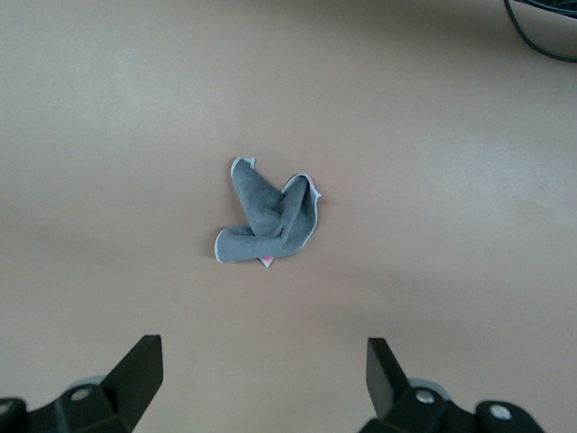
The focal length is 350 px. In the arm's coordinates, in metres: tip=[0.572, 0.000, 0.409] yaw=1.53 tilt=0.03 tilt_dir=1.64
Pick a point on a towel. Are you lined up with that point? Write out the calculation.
Towel: pixel (268, 221)
Going straight down, the gripper lands at: (274, 231)
Gap right in the picture ≈ -0.010 m
Gap up in the picture ≈ 0.015 m
Picture right, in the arm's axes = (cos(yaw), sin(yaw)) = (cos(1.53), sin(1.53)) = (0.041, 0.999)
Picture up, in the arm's axes = (-sin(yaw), cos(yaw)) = (-0.999, 0.041)
Move = gap right × picture right + gap up × picture up = -0.010 × (0.041, 0.999) + 0.015 × (-0.999, 0.041) = (-0.015, -0.009) m
Goal = tip + move = (0.572, 0.000) + (-0.015, -0.009) = (0.557, -0.009) m
Distance to move = √((-0.015)² + (-0.009)²) = 0.017 m
Lined up (within 0.02 m)? 0.017 < 0.02, so yes
